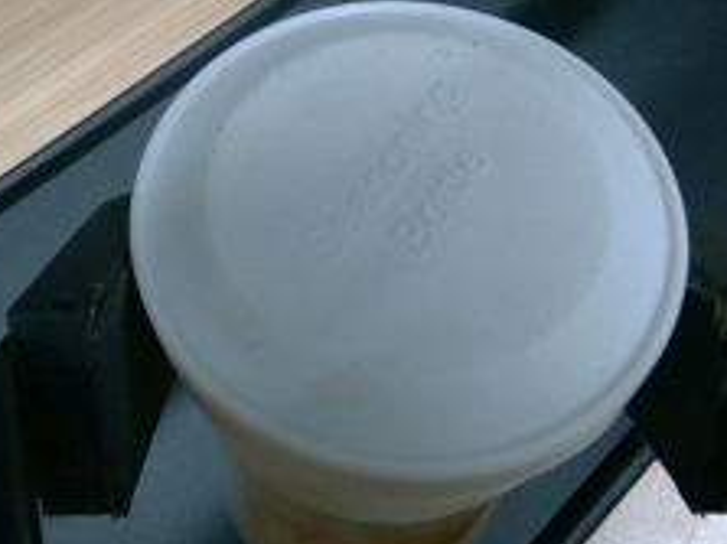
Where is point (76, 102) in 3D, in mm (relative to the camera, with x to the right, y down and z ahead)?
(-118, -69, 281)

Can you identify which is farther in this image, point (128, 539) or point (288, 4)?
point (288, 4)

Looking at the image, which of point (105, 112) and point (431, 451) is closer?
point (431, 451)

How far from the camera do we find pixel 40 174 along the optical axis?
0.270m

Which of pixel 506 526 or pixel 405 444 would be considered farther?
pixel 506 526

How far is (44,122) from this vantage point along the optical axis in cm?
27.7

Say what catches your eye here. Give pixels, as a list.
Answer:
- white-lidded seasoning bottle [412, 223]

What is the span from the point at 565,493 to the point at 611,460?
0.058 ft

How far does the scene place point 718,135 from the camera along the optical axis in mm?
275

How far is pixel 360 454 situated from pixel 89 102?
257mm

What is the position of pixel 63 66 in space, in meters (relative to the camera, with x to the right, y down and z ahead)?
(-0.127, -0.087, 0.289)

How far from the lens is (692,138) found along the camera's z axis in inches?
10.82

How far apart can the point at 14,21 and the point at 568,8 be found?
0.242 meters

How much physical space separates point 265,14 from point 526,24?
11.1 centimetres

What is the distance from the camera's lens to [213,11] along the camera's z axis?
0.989 feet

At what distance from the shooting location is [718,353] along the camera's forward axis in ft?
0.259

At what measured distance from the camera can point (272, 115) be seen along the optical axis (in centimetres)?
8.0

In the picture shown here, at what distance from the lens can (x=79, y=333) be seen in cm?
7.0
